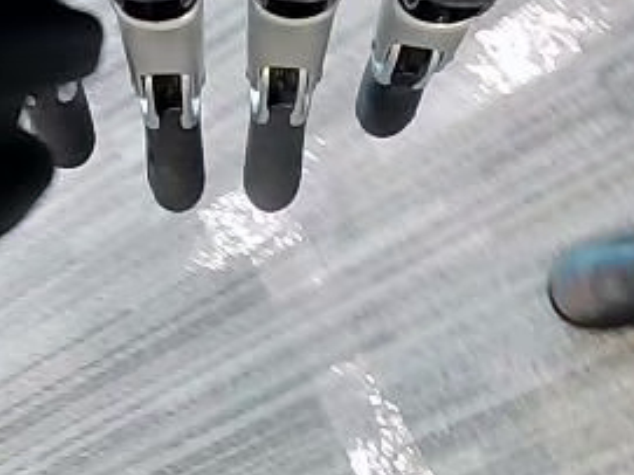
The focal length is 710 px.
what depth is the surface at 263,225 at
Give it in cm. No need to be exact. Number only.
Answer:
58
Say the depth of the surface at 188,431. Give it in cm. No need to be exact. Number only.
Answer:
59
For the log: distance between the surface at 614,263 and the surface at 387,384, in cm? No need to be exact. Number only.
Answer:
18
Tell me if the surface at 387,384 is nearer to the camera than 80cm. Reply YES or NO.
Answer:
YES
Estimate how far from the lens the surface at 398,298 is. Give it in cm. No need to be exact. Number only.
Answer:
55
